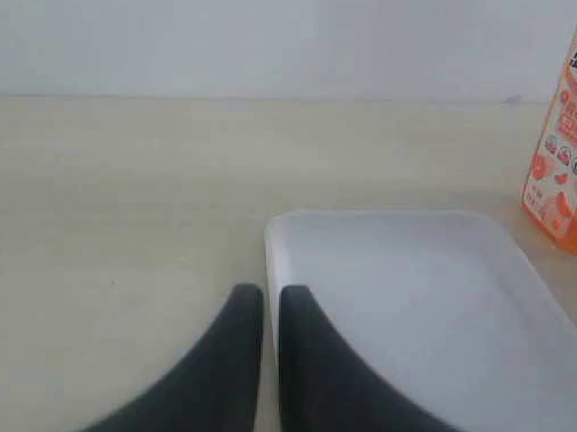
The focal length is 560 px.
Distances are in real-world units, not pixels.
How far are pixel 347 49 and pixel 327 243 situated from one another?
31.3cm

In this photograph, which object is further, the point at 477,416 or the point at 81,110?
the point at 81,110

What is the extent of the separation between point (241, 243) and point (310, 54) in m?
0.311

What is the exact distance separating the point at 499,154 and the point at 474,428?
34.9 cm

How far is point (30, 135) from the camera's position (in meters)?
0.567

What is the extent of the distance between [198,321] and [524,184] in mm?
343

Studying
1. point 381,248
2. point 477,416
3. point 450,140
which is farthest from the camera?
point 450,140

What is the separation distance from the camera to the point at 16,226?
43.8 cm

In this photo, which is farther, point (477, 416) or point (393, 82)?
point (393, 82)

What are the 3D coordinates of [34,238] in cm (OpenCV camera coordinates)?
(-19.4, 1.7, 42.8)

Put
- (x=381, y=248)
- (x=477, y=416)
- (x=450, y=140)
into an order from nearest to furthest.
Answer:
(x=477, y=416), (x=381, y=248), (x=450, y=140)

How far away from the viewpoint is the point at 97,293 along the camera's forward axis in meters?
0.381

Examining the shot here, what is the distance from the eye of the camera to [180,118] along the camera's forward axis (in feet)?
2.036

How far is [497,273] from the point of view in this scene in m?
0.418

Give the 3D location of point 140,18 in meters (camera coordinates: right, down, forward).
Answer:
(-0.163, -0.217, 0.609)

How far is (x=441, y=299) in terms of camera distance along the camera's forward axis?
39.1 centimetres

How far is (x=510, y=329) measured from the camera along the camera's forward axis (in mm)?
372

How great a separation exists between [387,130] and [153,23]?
0.286 meters

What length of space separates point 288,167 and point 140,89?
0.234m

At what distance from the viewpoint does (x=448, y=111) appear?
0.671m

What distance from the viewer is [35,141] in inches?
21.99

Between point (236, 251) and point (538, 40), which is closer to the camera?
point (236, 251)

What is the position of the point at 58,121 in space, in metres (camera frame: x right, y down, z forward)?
(-0.248, -0.103, 0.600)
